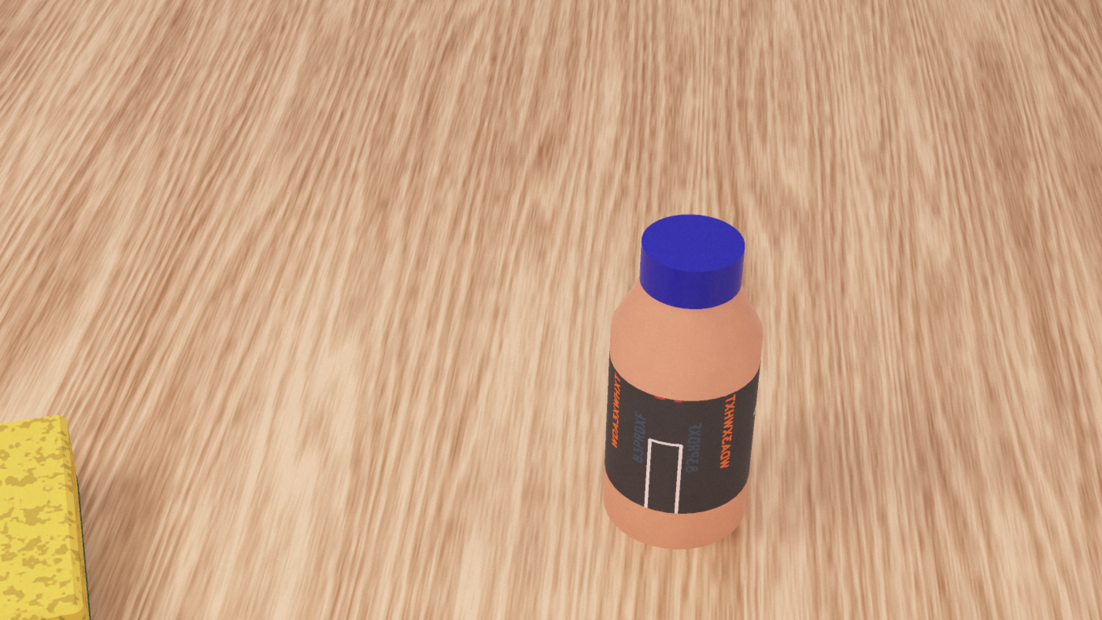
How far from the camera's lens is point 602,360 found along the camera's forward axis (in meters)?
0.644

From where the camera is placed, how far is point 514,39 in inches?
33.05

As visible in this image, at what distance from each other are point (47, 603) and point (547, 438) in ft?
0.585

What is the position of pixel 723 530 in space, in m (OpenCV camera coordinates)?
(0.054, 0.069, 0.568)

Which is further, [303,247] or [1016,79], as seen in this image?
[1016,79]

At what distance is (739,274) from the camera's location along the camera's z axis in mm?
525

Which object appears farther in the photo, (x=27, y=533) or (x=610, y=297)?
(x=610, y=297)

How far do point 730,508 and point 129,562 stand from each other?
0.186m

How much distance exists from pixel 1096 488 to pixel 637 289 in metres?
0.175

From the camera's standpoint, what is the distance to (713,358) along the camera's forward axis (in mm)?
526

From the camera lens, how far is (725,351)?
52.7 cm

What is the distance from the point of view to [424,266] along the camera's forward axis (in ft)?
2.262

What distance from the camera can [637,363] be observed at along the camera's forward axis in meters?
0.531

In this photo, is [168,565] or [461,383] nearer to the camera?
[168,565]

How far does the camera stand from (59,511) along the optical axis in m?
0.531

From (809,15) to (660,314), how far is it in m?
0.378

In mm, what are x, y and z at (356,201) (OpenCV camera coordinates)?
(-78, -43, 726)
